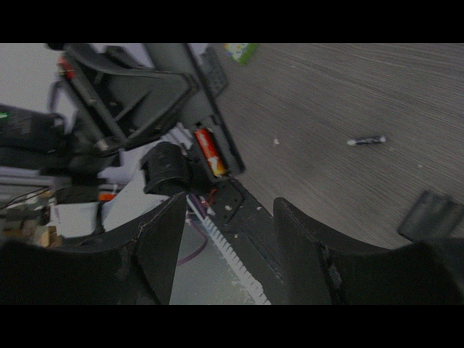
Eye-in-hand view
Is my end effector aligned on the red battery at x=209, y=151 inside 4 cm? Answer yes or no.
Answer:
Yes.
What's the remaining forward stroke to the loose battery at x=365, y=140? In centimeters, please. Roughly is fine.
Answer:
14 cm.
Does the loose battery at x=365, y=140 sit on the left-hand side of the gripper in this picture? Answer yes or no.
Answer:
No.
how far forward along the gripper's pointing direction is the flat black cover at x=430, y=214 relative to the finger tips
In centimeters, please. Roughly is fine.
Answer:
4 cm.
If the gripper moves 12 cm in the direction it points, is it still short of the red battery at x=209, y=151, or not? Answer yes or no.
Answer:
No.
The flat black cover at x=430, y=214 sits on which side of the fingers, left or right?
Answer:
Right.
